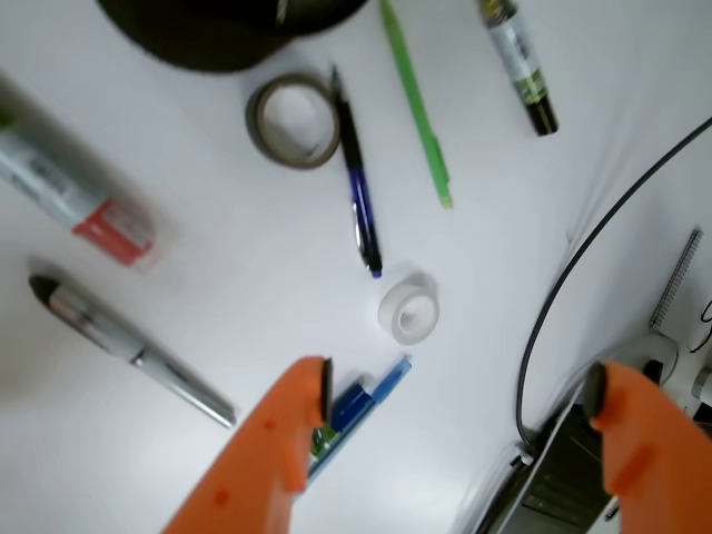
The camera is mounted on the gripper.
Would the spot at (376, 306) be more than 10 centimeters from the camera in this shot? Yes
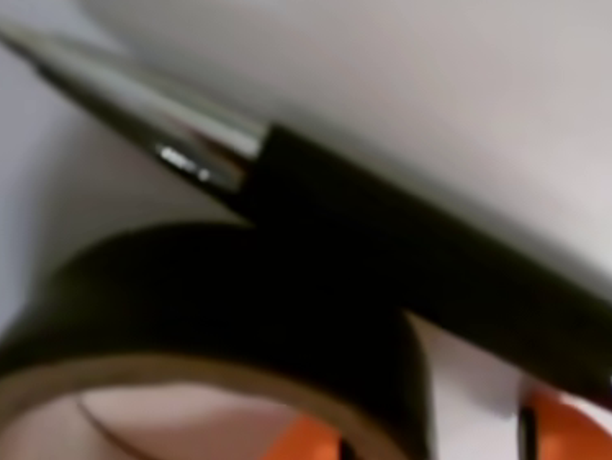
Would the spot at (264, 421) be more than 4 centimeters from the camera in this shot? Yes
